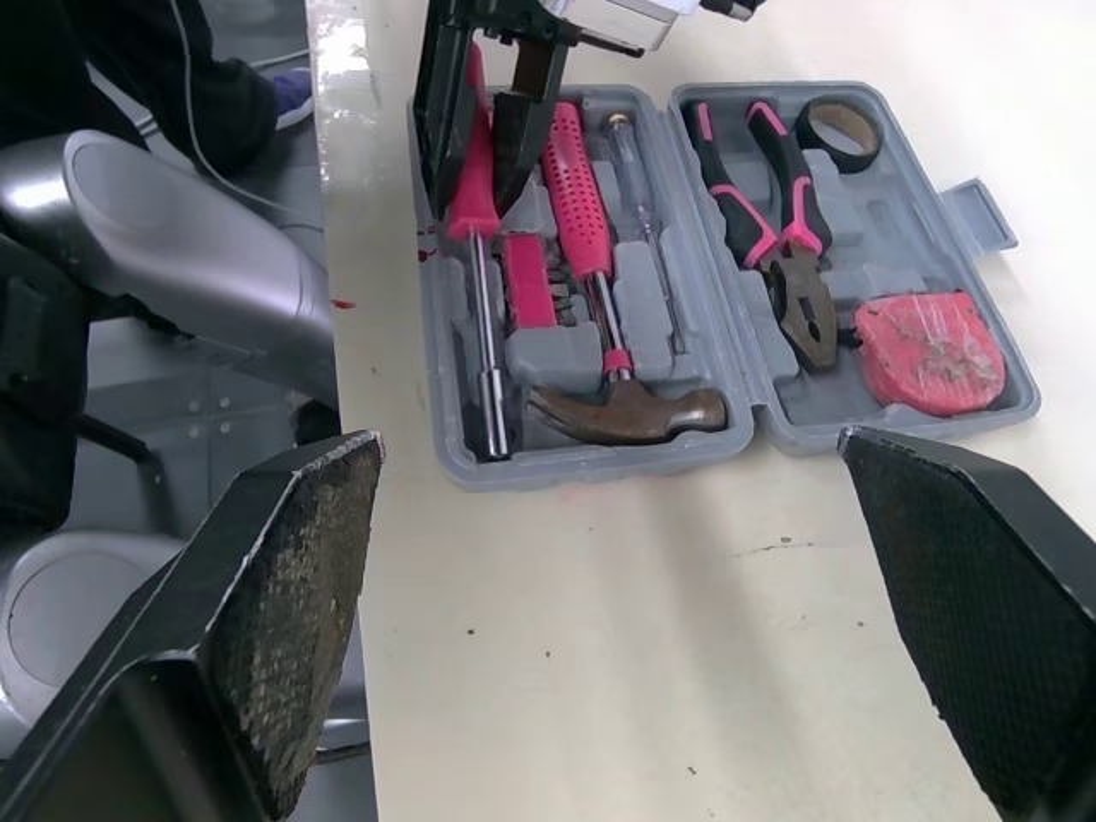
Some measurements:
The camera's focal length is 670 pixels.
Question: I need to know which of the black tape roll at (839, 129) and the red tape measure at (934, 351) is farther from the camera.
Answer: The black tape roll

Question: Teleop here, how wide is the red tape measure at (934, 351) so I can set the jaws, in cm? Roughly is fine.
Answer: Approximately 6 cm

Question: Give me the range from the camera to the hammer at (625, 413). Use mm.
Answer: Approximately 250 mm

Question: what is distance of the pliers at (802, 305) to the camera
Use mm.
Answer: Approximately 279 mm

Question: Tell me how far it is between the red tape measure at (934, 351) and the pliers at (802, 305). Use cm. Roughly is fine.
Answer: Approximately 6 cm

